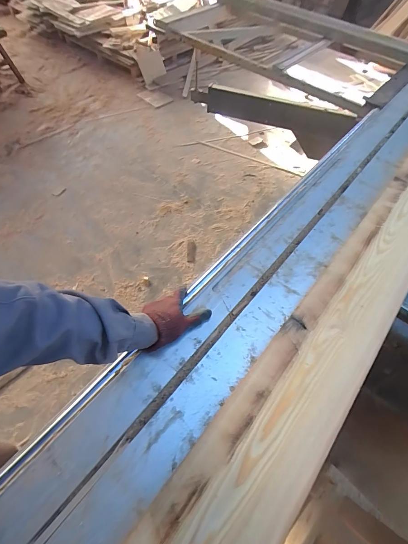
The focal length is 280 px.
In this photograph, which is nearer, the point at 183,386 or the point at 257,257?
the point at 183,386

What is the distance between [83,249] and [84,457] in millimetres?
1444

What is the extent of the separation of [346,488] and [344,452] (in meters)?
0.276

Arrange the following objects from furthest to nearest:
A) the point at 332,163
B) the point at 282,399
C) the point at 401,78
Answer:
the point at 401,78 → the point at 332,163 → the point at 282,399

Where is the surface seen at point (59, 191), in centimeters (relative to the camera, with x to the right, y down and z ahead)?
(-103.0, -57.2, 200.3)

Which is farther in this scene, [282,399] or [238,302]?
[238,302]

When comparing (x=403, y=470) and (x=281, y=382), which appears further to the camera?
(x=403, y=470)

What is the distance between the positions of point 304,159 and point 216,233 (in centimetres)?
102.3

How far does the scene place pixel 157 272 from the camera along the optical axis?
5.429ft

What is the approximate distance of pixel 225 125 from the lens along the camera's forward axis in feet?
8.063

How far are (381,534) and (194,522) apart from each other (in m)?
0.487

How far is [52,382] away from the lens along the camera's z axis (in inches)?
50.76

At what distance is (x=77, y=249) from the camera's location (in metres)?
1.742

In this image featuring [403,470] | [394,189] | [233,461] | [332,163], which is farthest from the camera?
[403,470]

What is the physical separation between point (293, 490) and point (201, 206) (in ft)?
5.686

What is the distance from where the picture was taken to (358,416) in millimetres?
1138

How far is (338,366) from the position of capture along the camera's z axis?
528 mm

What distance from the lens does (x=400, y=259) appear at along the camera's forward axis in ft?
2.223

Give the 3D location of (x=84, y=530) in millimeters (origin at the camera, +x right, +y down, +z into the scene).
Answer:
(-179, 387, 418)

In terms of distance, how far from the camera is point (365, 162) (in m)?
0.975

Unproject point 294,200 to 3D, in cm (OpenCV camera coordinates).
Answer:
(26.7, -21.2, 84.1)

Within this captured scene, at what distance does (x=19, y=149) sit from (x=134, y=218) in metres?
1.309

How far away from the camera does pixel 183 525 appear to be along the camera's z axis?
1.283 ft
